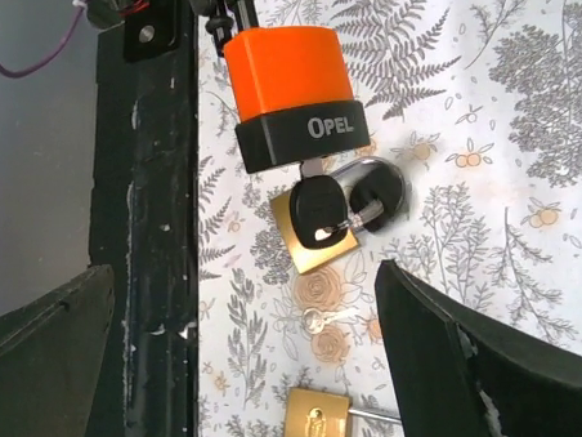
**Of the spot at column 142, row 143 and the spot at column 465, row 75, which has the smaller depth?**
the spot at column 465, row 75

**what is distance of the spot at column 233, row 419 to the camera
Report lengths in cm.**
39.4 centimeters

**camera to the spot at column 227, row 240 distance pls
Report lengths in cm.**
43.1 centimeters

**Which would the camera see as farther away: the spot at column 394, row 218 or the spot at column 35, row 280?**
the spot at column 35, row 280

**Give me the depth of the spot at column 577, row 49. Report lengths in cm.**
35.3 centimeters

